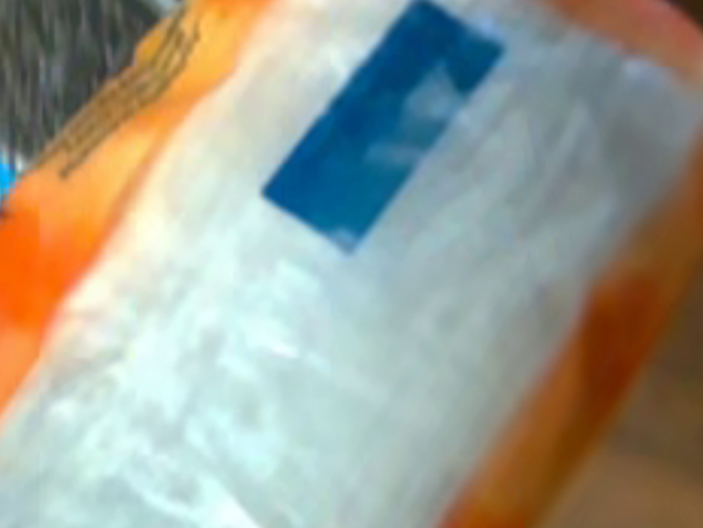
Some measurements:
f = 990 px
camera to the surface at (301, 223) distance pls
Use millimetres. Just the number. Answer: 59
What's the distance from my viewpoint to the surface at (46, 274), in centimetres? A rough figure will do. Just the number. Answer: 6
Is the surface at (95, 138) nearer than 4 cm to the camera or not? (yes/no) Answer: No
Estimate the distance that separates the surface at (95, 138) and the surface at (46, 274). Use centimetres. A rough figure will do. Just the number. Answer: 1
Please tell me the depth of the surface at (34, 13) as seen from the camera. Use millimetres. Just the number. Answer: 135
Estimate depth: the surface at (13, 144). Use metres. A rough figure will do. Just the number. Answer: 0.14
